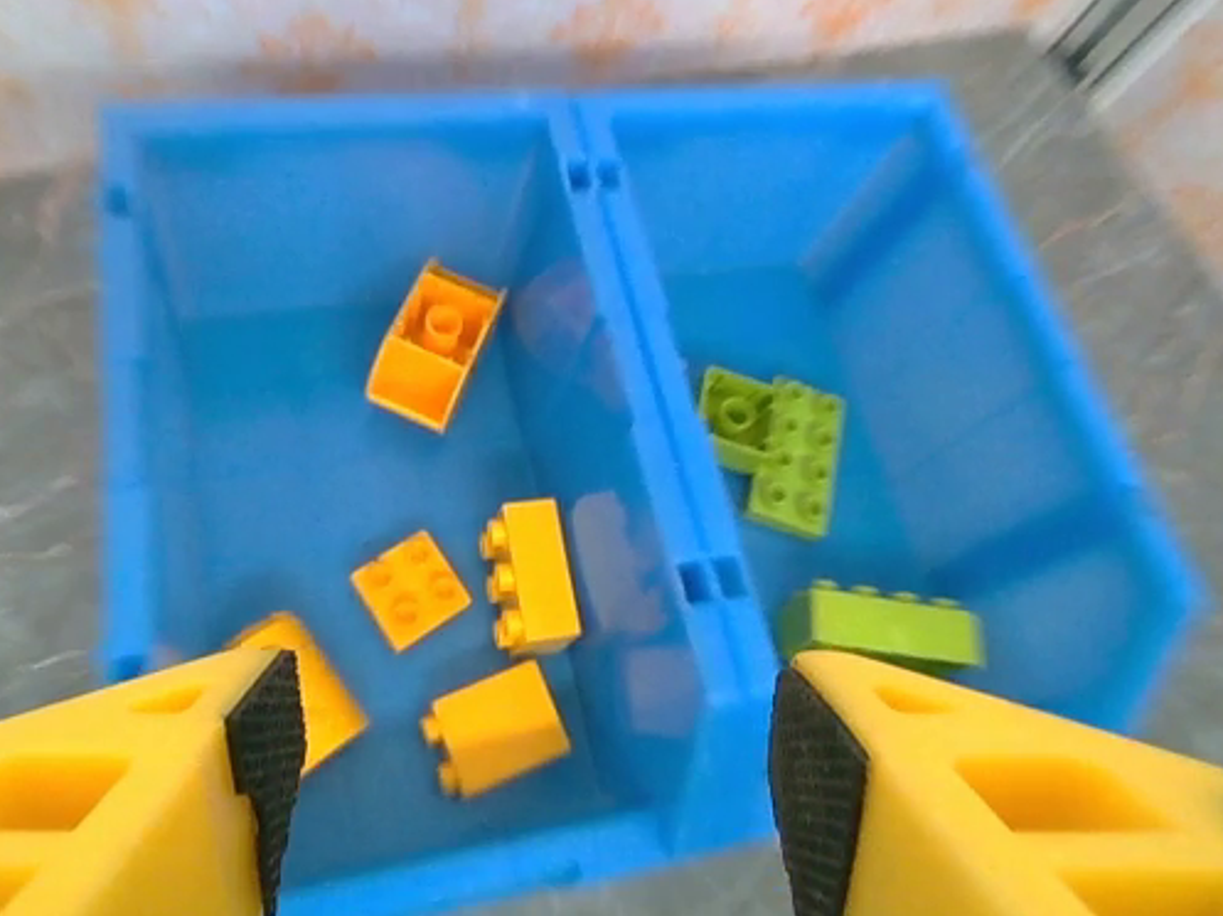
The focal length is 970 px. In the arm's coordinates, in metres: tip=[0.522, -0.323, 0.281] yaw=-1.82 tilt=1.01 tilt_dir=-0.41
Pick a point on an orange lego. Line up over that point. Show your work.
Orange lego: pixel (441, 328)
Going straight down, the gripper lands at: (355, 843)
Gap right in the image ≈ 0.014 m
Gap up in the image ≈ 0.172 m
Image right, in the arm's axes = (cos(yaw), sin(yaw)) = (cos(-1.82), sin(-1.82)) = (-0.247, -0.969)
Image up, in the arm's axes = (-sin(yaw), cos(yaw)) = (0.969, -0.247)
Move = gap right × image right + gap up × image up = 0.014 × (-0.247, -0.969) + 0.172 × (0.969, -0.247) = (0.163, -0.056) m
Goal = tip + move = (0.522, -0.323) + (0.163, -0.056) = (0.685, -0.379) m
Distance to move = √(0.163² + (-0.056)²) = 0.172 m
Lined up already (within 0.02 m)? 0.172 ≥ 0.02, so no
